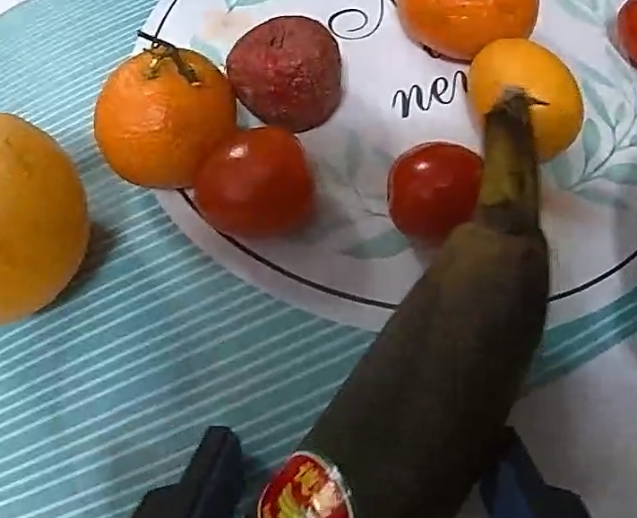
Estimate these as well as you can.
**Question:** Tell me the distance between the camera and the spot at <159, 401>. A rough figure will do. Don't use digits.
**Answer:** Thirteen centimetres

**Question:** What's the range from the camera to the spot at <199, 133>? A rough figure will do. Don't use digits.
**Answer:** Thirteen centimetres

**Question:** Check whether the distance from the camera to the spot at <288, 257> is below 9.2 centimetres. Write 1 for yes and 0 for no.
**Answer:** 0

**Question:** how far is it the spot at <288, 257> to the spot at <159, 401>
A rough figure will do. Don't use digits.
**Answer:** Five centimetres

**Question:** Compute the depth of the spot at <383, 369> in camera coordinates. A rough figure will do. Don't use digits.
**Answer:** Ten centimetres

